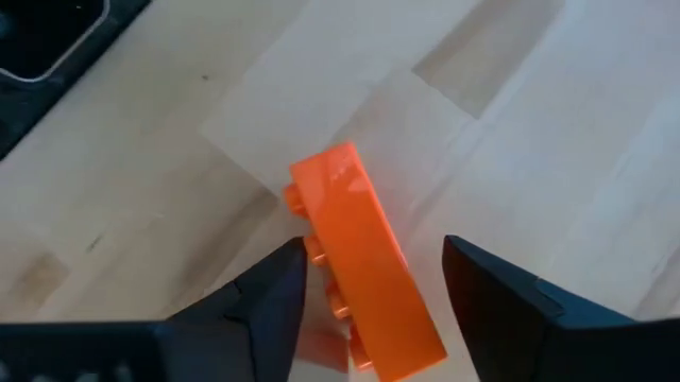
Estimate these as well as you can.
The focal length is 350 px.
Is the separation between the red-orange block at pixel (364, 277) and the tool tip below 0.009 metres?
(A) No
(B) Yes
A

